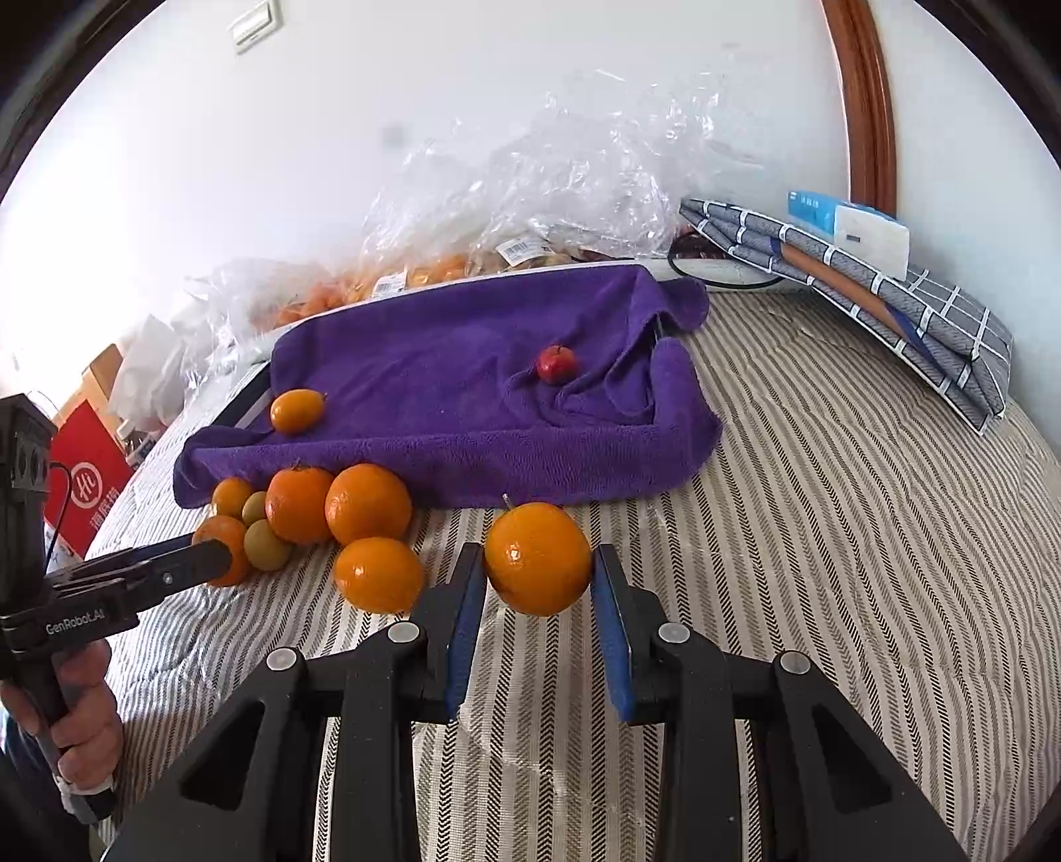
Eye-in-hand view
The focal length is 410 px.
Query: Which fits the blank to make this true, closer to or farther from: 'the red fruit located at (556,363) is ___ the camera than the small orange located at (539,559)'?
A) closer to
B) farther from
Result: B) farther from
Query: If the blue-white box located at (855,225) were slid straight up to the top edge of the photo, would it still be in the right half?
A) yes
B) no
Result: A) yes
Query: Suppose the red fruit located at (556,363) and the small orange located at (539,559) traded spots. Would the red fruit located at (556,363) then be farther from the camera than the small orange located at (539,559)?
A) no
B) yes
Result: A) no
